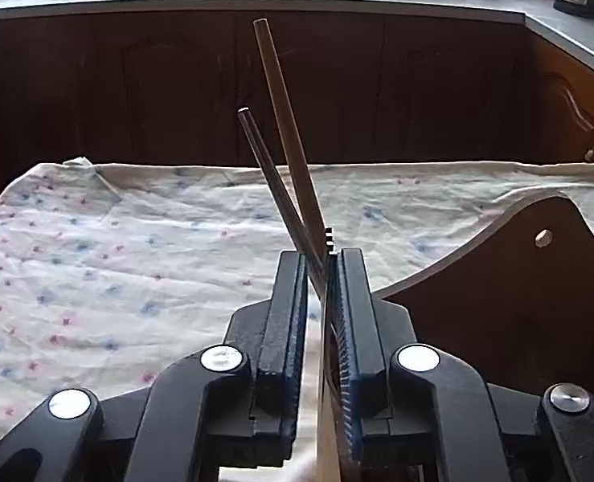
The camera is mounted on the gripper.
pixel 77,243 range from camera: 403 mm.
camera range to pixel 309,235: 140 mm.
farther from camera (pixel 79,214 vs pixel 111,53): Pixel 111,53.
pixel 507,342 observed depth: 172 mm.
direct distance pixel 111,53–pixel 2,14: 327 mm.
range pixel 79,214 to pixel 507,342: 388 mm.
range to pixel 472,5: 1064 mm.
